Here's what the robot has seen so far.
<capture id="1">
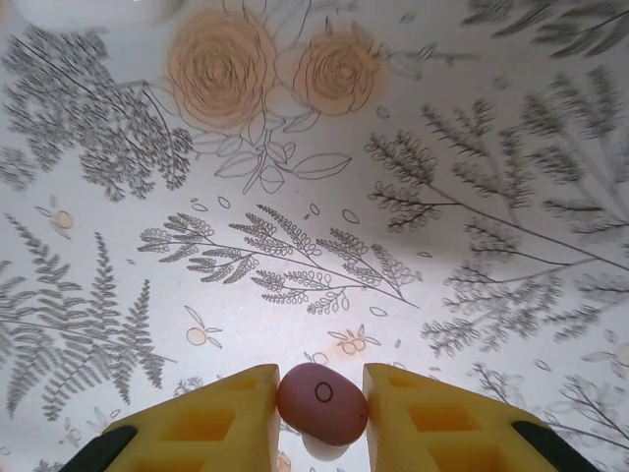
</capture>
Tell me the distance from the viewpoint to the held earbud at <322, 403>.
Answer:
~0.083 m
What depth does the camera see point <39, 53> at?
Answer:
~0.146 m
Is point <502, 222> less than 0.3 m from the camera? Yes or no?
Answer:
yes
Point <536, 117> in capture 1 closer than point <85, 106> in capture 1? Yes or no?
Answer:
yes
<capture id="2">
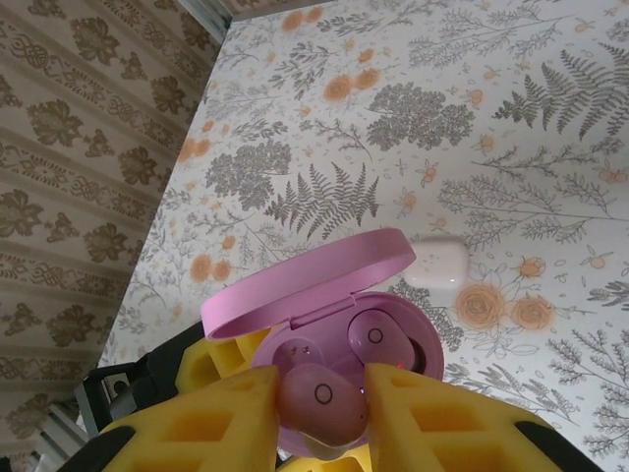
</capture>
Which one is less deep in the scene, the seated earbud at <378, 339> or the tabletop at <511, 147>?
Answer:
the seated earbud
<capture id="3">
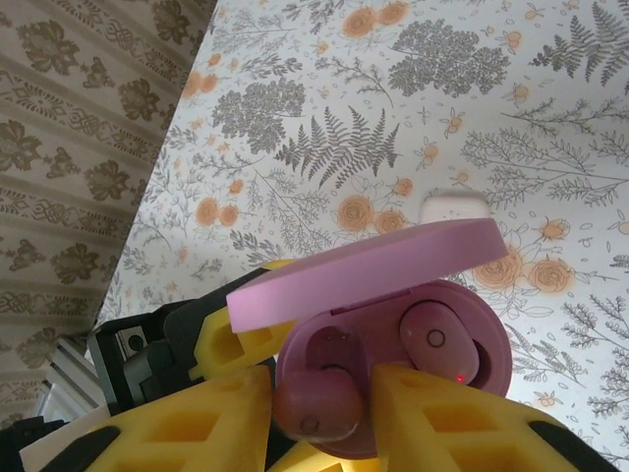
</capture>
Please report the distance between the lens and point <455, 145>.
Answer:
~0.374 m
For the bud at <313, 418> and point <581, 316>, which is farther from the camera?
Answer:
point <581, 316>
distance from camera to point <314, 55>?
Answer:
~0.484 m
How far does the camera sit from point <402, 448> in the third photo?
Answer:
~0.066 m
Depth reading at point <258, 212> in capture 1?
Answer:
~0.143 m
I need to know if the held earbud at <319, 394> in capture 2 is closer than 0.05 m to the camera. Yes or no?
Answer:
no
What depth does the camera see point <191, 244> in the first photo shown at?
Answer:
~0.151 m
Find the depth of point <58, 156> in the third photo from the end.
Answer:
~0.153 m
